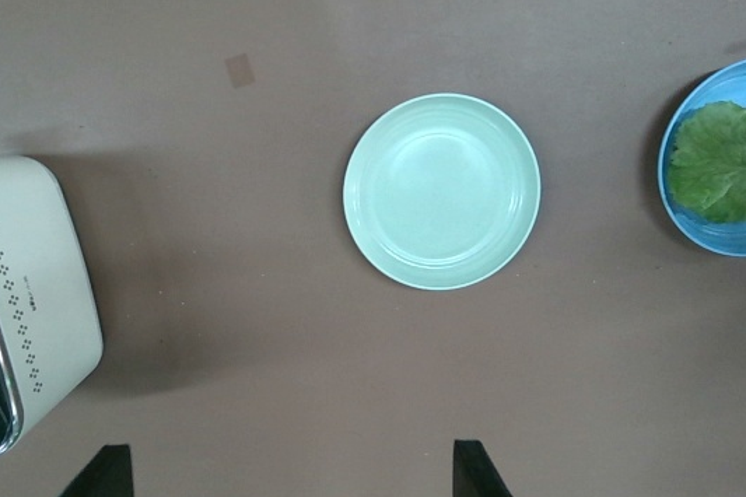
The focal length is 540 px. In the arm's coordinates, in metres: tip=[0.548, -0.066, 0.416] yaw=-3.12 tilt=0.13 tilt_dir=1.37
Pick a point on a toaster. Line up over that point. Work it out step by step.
Toaster: at (20, 300)
Spot straight below the gripper: (332, 222)
Offset right in the picture ≈ -0.260 m
Offset up in the picture ≈ -0.038 m
Picture right, in the arm's axes = (cos(yaw), sin(yaw)) = (cos(-3.12), sin(-3.12)) = (-1.000, -0.022)
Picture up, in the arm's axes = (-sin(yaw), cos(yaw)) = (0.022, -1.000)
Move = offset right * picture right + offset up * picture up = -0.260 * (-1.000, -0.022) + (-0.038) * (0.022, -1.000) = (0.259, 0.044) m
Goal = tip + move = (0.548, -0.066) + (0.259, 0.044) = (0.807, -0.022) m
Distance to move = sqrt(0.259^2 + 0.044^2) = 0.263 m
Lined up already (within 0.02 m)? 0.263 >= 0.02, so no
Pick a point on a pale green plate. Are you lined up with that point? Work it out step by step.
Pale green plate: at (441, 189)
Spot straight below the gripper: (332, 222)
Offset right in the picture ≈ 0.114 m
Offset up in the picture ≈ 0.034 m
Picture right, in the arm's axes = (cos(yaw), sin(yaw)) = (cos(-3.12), sin(-3.12)) = (-1.000, -0.022)
Picture up, in the arm's axes = (-sin(yaw), cos(yaw)) = (0.022, -1.000)
Move = offset right * picture right + offset up * picture up = 0.114 * (-1.000, -0.022) + 0.034 * (0.022, -1.000) = (-0.113, -0.037) m
Goal = tip + move = (0.548, -0.066) + (-0.113, -0.037) = (0.435, -0.103) m
Distance to move = sqrt((-0.113)^2 + (-0.037)^2) = 0.119 m
Lined up (within 0.02 m)? 0.119 >= 0.02, so no
